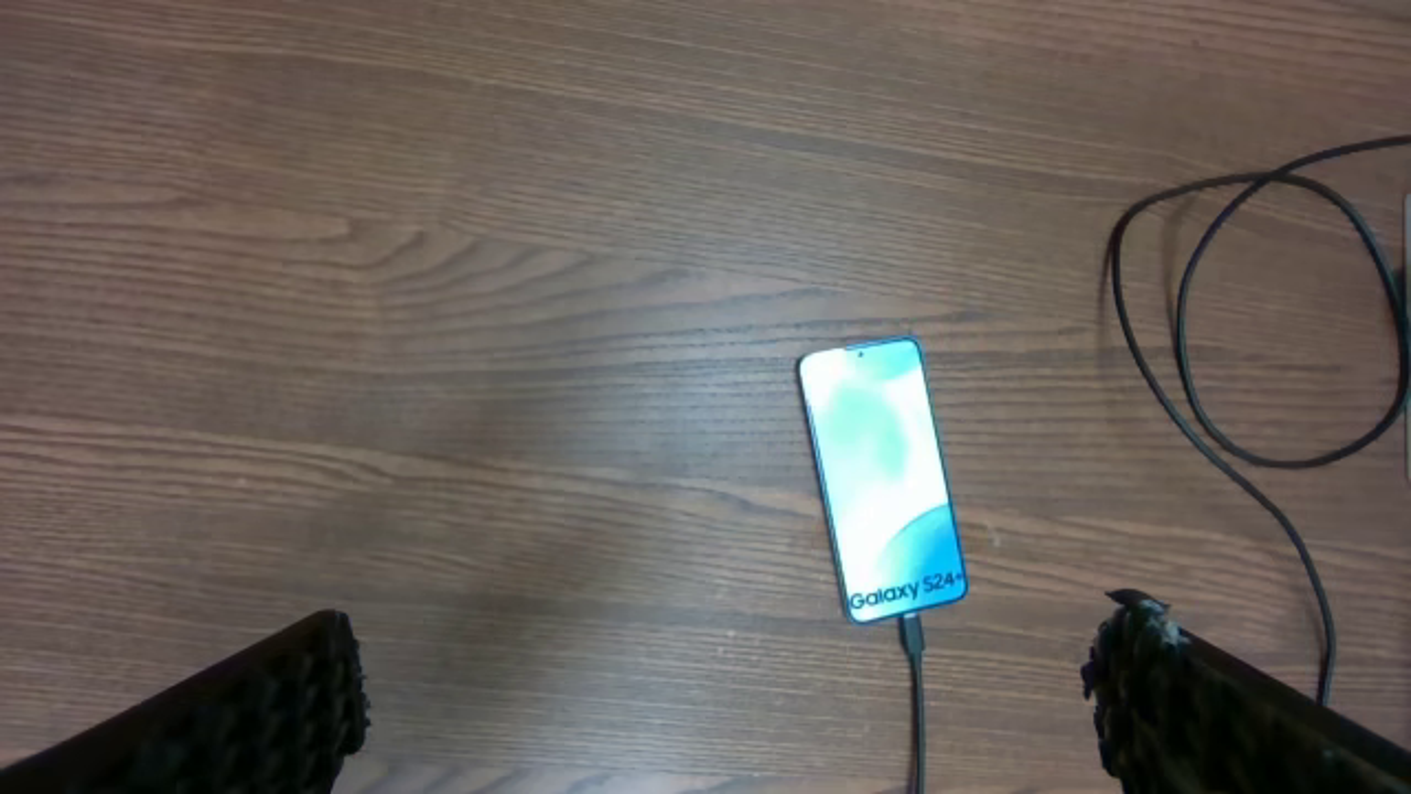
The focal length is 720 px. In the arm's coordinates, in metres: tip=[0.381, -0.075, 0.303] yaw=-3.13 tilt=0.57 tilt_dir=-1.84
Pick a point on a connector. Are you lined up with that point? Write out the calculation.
Connector: pixel (911, 640)
Where the gripper would land: (605, 505)
Offset right in the image ≈ 0.177 m
Offset up in the image ≈ -0.077 m
Image right, in the arm's axes = (cos(yaw), sin(yaw)) = (cos(-3.13), sin(-3.13)) = (-1.000, -0.012)
Image up, in the arm's axes = (-sin(yaw), cos(yaw)) = (0.012, -1.000)
Move = offset right × image right + offset up × image up = 0.177 × (-1.000, -0.012) + (-0.077) × (0.012, -1.000) = (-0.178, 0.075) m
Target = tip + move = (0.381, -0.075) + (-0.178, 0.075) = (0.203, 0.000) m
Length of the move = √((-0.178)² + 0.075²) = 0.193 m
Lined up (within 0.02 m)? 0.193 ≥ 0.02, so no
